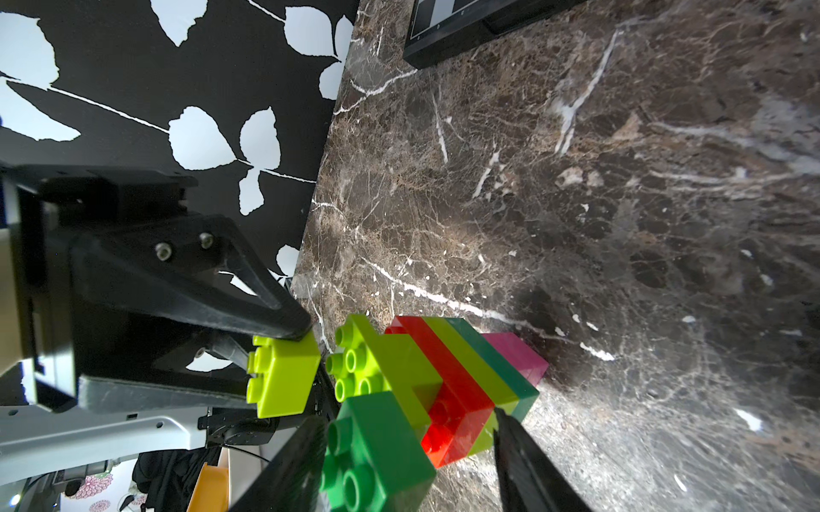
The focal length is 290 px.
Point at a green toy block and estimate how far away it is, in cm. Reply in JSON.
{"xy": [283, 363], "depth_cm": 11.7}
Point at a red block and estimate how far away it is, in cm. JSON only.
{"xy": [462, 406], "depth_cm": 11.9}
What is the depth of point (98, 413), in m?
0.121
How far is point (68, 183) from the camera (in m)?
0.102
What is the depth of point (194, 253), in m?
0.130
